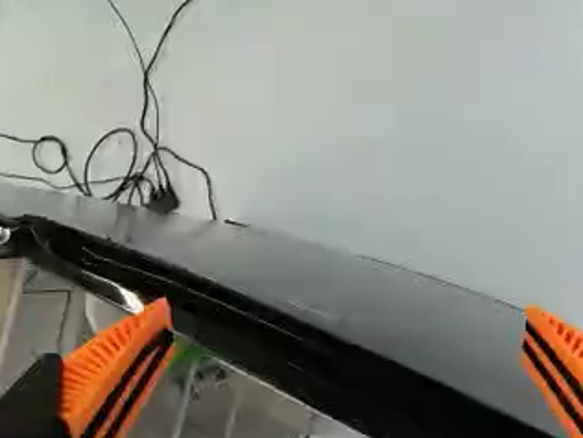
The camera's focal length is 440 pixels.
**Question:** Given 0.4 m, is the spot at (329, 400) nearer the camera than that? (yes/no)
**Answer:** yes

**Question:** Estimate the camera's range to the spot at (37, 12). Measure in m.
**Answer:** Somewhere near 1.857 m.

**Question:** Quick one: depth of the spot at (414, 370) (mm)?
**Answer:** Around 224 mm.

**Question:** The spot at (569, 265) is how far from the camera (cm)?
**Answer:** The camera is 85.0 cm from the spot at (569, 265).

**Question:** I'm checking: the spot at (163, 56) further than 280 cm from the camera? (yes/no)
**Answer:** no

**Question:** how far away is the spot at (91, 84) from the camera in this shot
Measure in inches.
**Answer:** Approximately 65.0 in.

